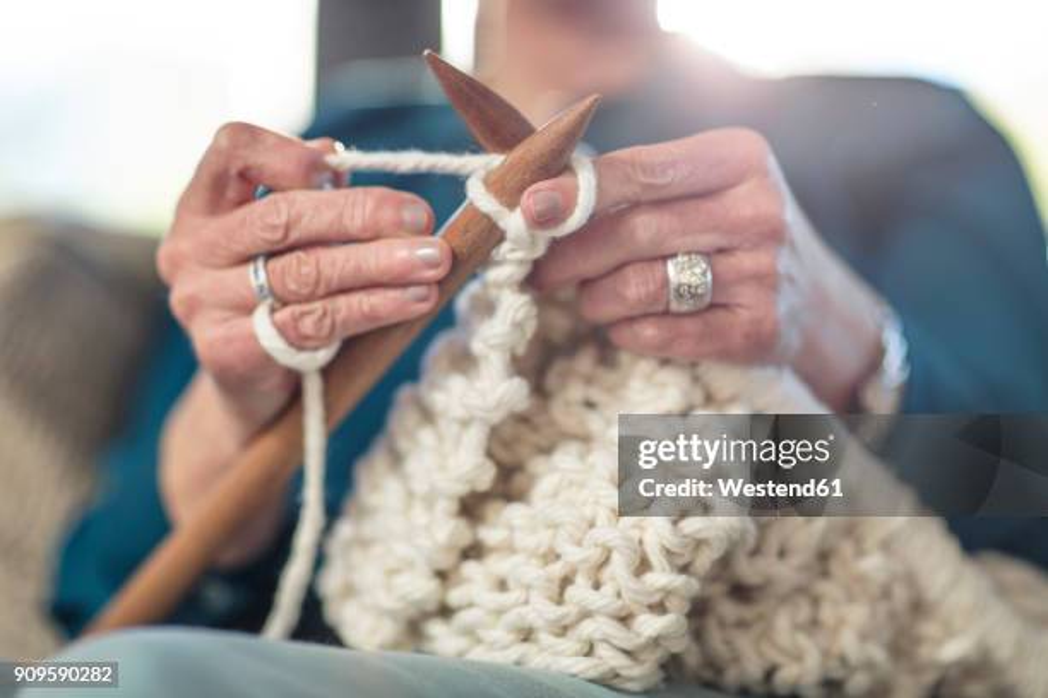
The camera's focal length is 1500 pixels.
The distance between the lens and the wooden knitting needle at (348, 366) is 47.4 cm.
